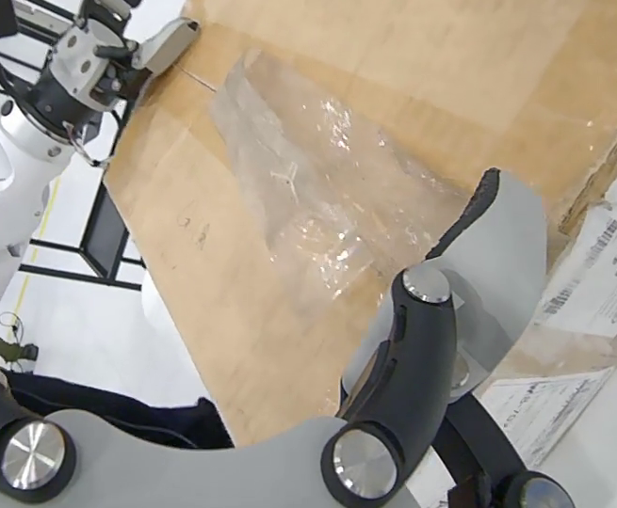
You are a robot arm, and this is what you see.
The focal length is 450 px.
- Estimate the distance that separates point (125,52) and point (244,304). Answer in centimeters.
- 22.3 cm.
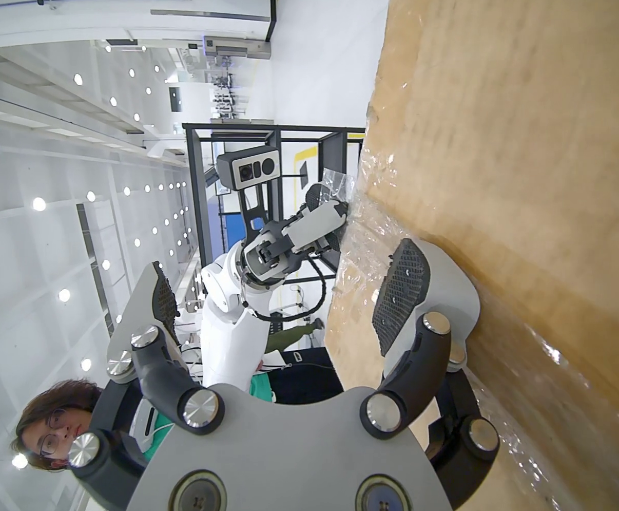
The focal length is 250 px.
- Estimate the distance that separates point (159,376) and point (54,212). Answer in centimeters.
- 490.8 cm.
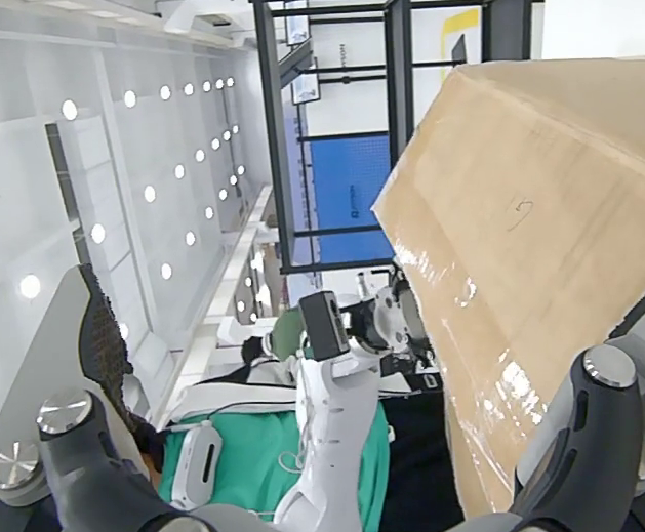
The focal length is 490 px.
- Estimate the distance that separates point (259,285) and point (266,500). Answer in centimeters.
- 549.4 cm.
